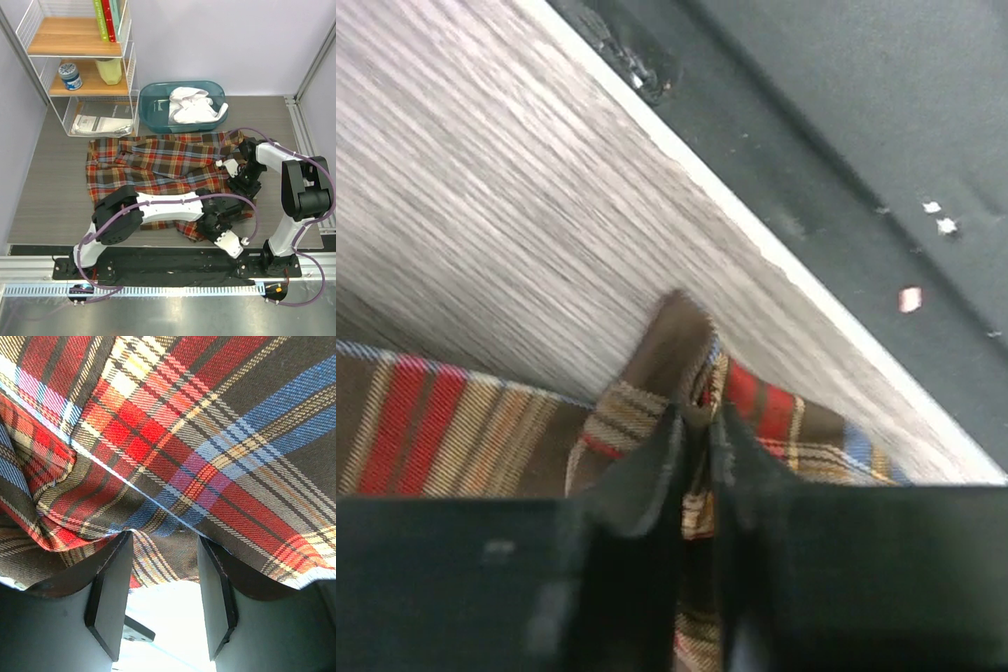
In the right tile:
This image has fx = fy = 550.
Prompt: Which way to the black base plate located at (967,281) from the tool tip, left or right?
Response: right

